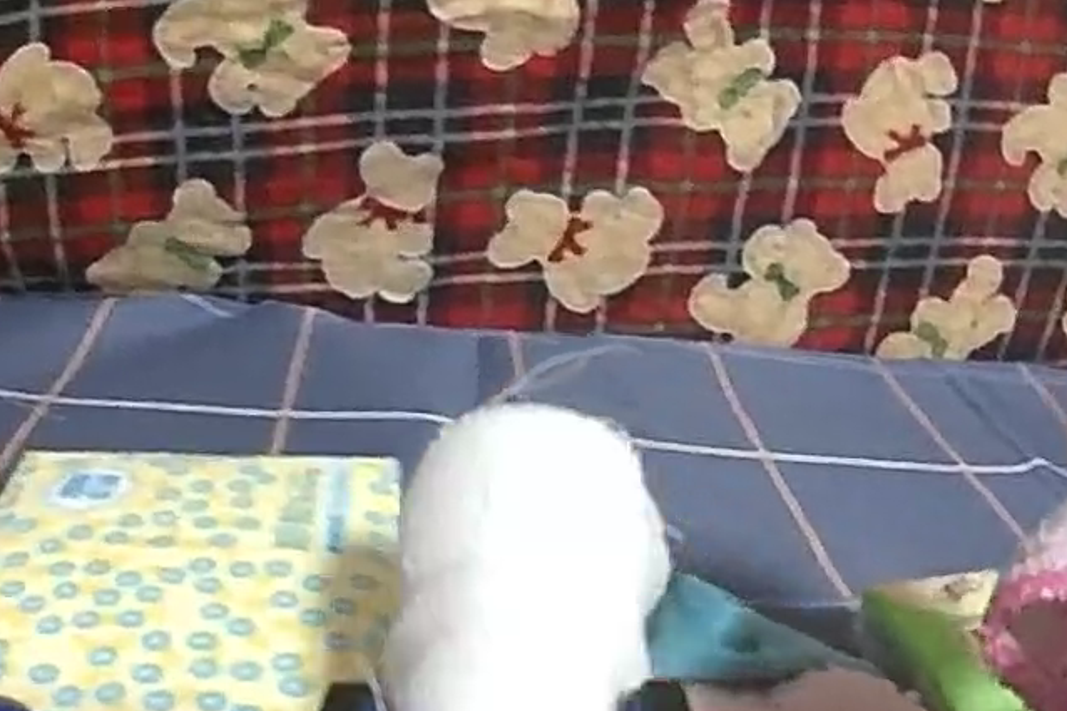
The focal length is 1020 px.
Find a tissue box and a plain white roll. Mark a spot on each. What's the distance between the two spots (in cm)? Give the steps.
Tissue box: at (137, 636), depth ≈ 16.6 cm
Plain white roll: at (537, 561), depth ≈ 12.9 cm
Difference in the image plane ≈ 6.9 cm
Depth difference = 16.6 − 12.9 = 3.7 cm
Distance = √(difference in the image plane² + depth difference²) = √(6.9² + 3.7²) = 7.8 cm
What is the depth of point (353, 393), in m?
0.378
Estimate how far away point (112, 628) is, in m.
0.167
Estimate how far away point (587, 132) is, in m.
0.421
